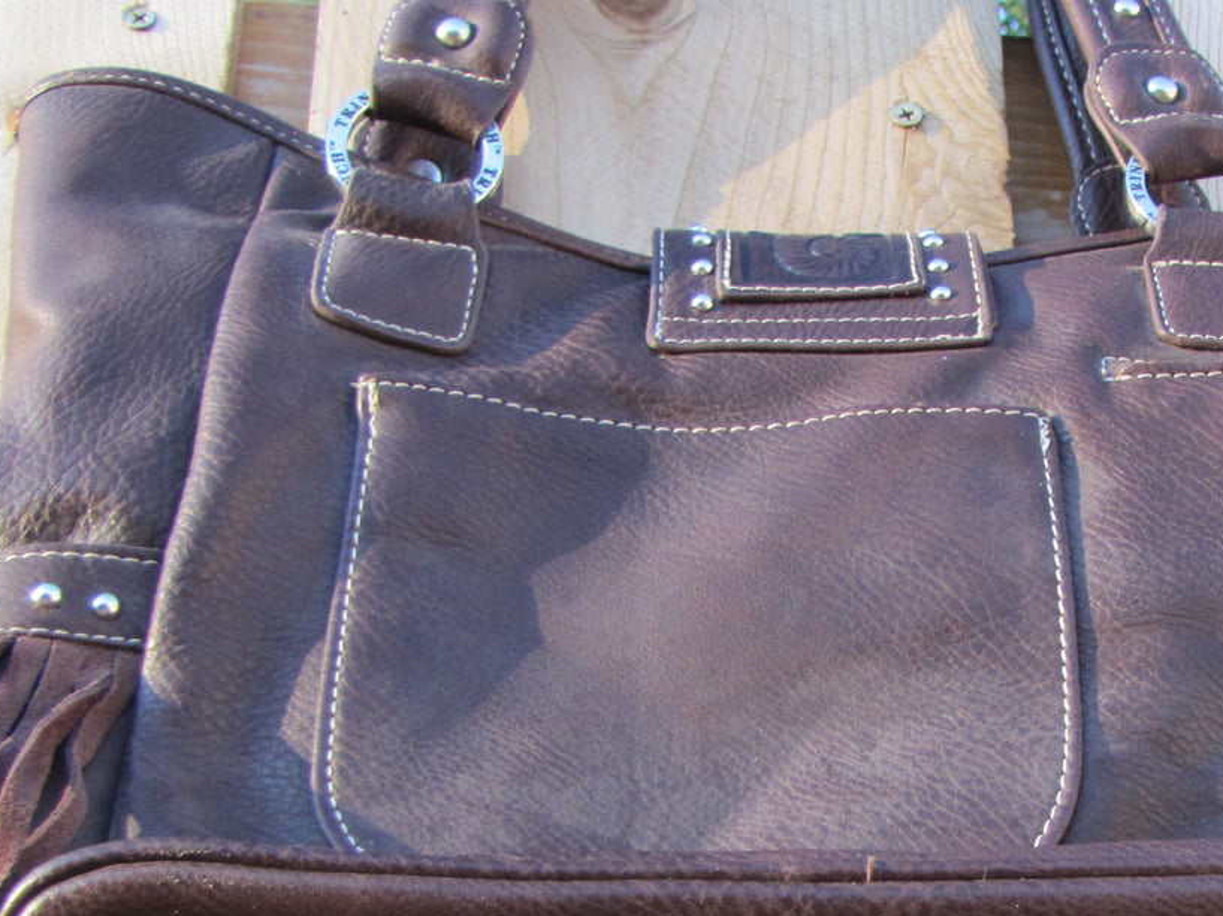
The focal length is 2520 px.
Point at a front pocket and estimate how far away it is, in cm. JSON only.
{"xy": [695, 632], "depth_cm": 51.5}
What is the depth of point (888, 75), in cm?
68.2
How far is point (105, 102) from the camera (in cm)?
57.3
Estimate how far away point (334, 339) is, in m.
0.542
